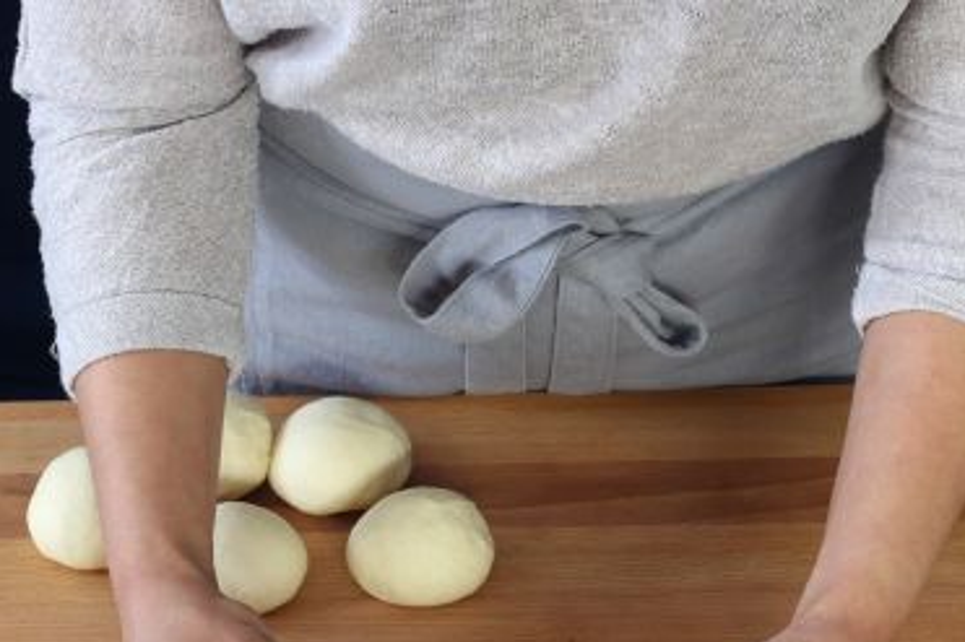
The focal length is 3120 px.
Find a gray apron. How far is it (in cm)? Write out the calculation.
Location: (544, 276)
Edge pixels: (253, 276), (851, 282)
Span in the image = √((851 - 253)² + (282 - 276)²) = 598 px
True span ≈ 30.3 cm
Distance = focal length · true span / span in the image = 3120 · 30.3 / 598 = 158.1 cm
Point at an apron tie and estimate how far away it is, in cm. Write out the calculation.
Location: (529, 258)
Edge pixels: (412, 263), (700, 315)
Span in the image = √((700 - 412)² + (315 - 263)²) = 293 px
True span ≈ 14.5 cm
Distance = focal length · true span / span in the image = 3120 · 14.5 / 293 = 154.4 cm
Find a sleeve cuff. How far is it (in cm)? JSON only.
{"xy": [958, 308], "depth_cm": 142.8}
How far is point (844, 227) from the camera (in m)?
1.59
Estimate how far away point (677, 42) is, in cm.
133.2
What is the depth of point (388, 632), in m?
1.54
